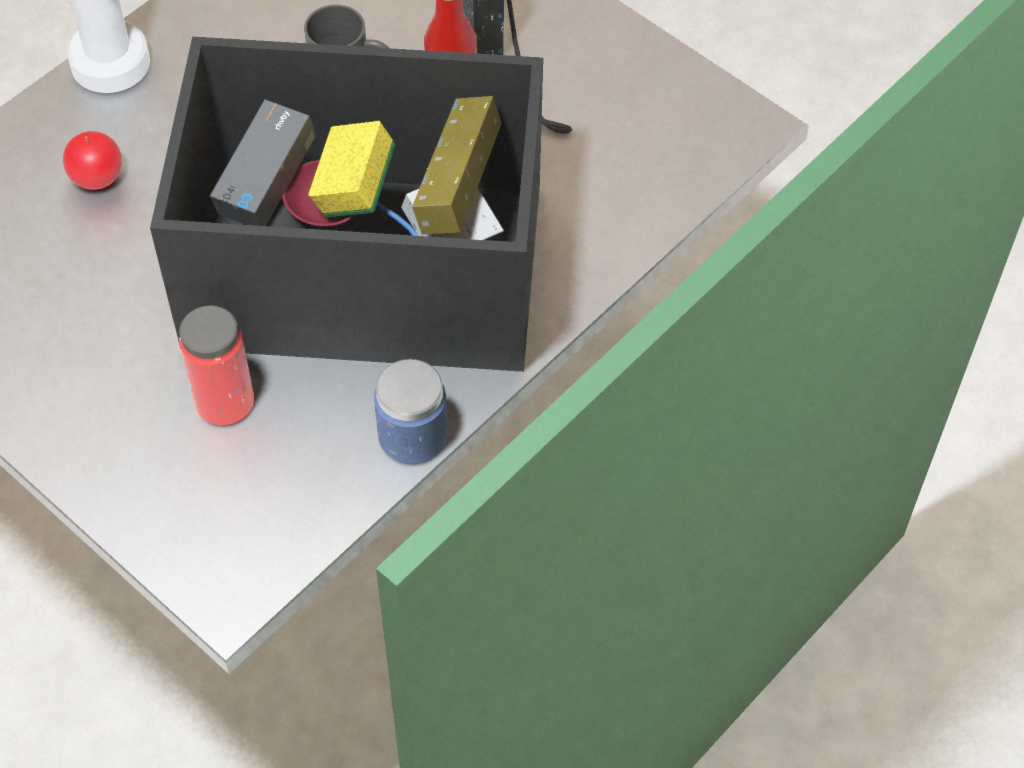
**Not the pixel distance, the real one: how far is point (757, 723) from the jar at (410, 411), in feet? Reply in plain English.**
The distance of point (757, 723) from the jar at (410, 411) is about 3 ft.

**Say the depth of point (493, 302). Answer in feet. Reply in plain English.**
The image puts point (493, 302) at a depth of 7 ft.

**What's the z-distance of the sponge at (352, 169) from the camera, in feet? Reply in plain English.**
The depth of the sponge at (352, 169) is 7 ft.

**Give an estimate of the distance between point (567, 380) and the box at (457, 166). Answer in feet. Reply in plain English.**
The box at (457, 166) lies at a distance from point (567, 380) of about 3 ft.

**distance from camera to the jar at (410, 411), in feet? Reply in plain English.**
The image puts the jar at (410, 411) at a depth of 6 ft.

